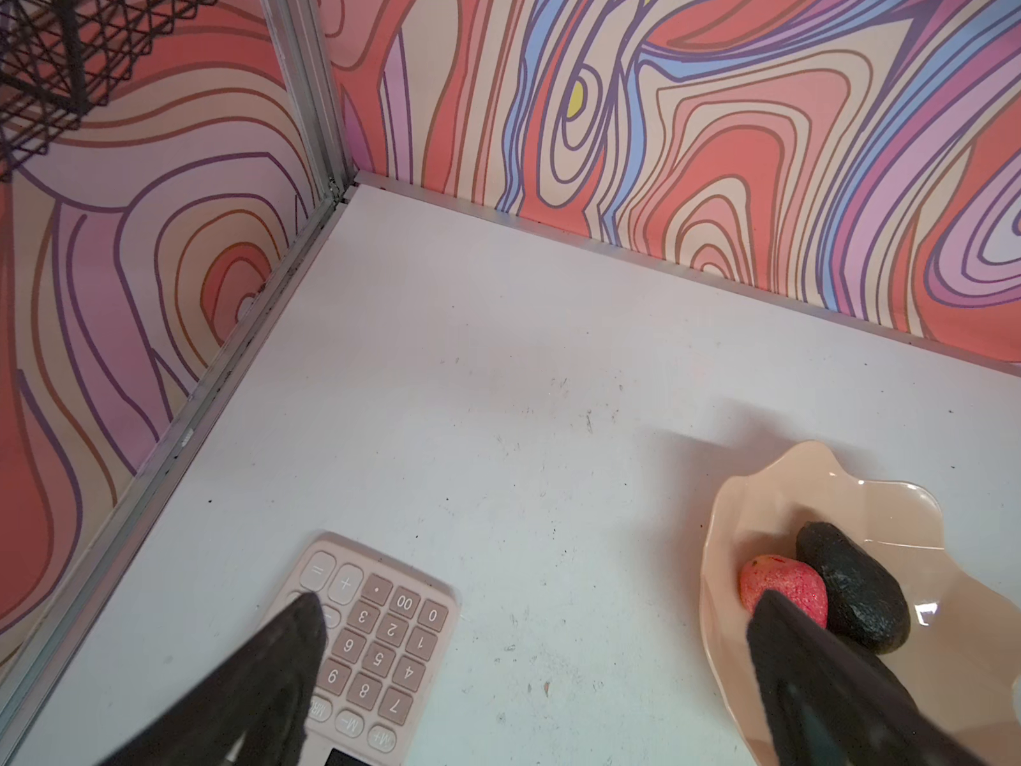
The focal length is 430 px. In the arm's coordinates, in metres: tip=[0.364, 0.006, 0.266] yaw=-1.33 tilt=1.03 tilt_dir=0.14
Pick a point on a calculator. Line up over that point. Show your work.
Calculator: at (387, 610)
Spot straight below the gripper: (468, 652)
Gap right in the image ≈ -0.059 m
Gap up in the image ≈ 0.024 m
Image right, in the arm's axes = (cos(yaw), sin(yaw)) = (cos(-1.33), sin(-1.33)) = (0.238, -0.971)
Image up, in the arm's axes = (-sin(yaw), cos(yaw)) = (0.971, 0.238)
Move = gap right * image right + gap up * image up = -0.059 * (0.238, -0.971) + 0.024 * (0.971, 0.238) = (0.009, 0.063) m
Goal = tip + move = (0.364, 0.006) + (0.009, 0.063) = (0.373, 0.069) m
Length of the move = sqrt(0.009^2 + 0.063^2) = 0.064 m
Already lined up (within 0.02 m)? 0.064 >= 0.02, so no
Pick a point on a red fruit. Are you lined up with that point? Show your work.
Red fruit: at (770, 572)
Spot straight below the gripper: (468, 652)
Gap right in the image ≈ 0.217 m
Gap up in the image ≈ 0.045 m
Image right, in the arm's axes = (cos(yaw), sin(yaw)) = (cos(-1.33), sin(-1.33)) = (0.238, -0.971)
Image up, in the arm's axes = (-sin(yaw), cos(yaw)) = (0.971, 0.238)
Move = gap right * image right + gap up * image up = 0.217 * (0.238, -0.971) + 0.045 * (0.971, 0.238) = (0.095, -0.200) m
Goal = tip + move = (0.364, 0.006) + (0.095, -0.200) = (0.459, -0.194) m
Length of the move = sqrt(0.095^2 + (-0.200)^2) = 0.221 m
Lined up (within 0.02 m)? 0.221 >= 0.02, so no
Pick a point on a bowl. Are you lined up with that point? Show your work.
Bowl: at (961, 658)
Spot straight below the gripper: (468, 652)
Gap right in the image ≈ 0.373 m
Gap up in the image ≈ -0.008 m
Image right, in the arm's axes = (cos(yaw), sin(yaw)) = (cos(-1.33), sin(-1.33)) = (0.238, -0.971)
Image up, in the arm's axes = (-sin(yaw), cos(yaw)) = (0.971, 0.238)
Move = gap right * image right + gap up * image up = 0.373 * (0.238, -0.971) + (-0.008) * (0.971, 0.238) = (0.081, -0.364) m
Goal = tip + move = (0.364, 0.006) + (0.081, -0.364) = (0.445, -0.358) m
Length of the move = sqrt(0.081^2 + (-0.364)^2) = 0.373 m
Lined up (within 0.02 m)? 0.373 >= 0.02, so no
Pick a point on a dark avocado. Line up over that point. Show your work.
Dark avocado: at (868, 610)
Spot straight below the gripper: (468, 652)
Gap right in the image ≈ 0.284 m
Gap up in the image ≈ 0.021 m
Image right, in the arm's axes = (cos(yaw), sin(yaw)) = (cos(-1.33), sin(-1.33)) = (0.238, -0.971)
Image up, in the arm's axes = (-sin(yaw), cos(yaw)) = (0.971, 0.238)
Move = gap right * image right + gap up * image up = 0.284 * (0.238, -0.971) + 0.021 * (0.971, 0.238) = (0.088, -0.271) m
Goal = tip + move = (0.364, 0.006) + (0.088, -0.271) = (0.452, -0.265) m
Length of the move = sqrt(0.088^2 + (-0.271)^2) = 0.285 m
Already lined up (within 0.02 m)? 0.285 >= 0.02, so no
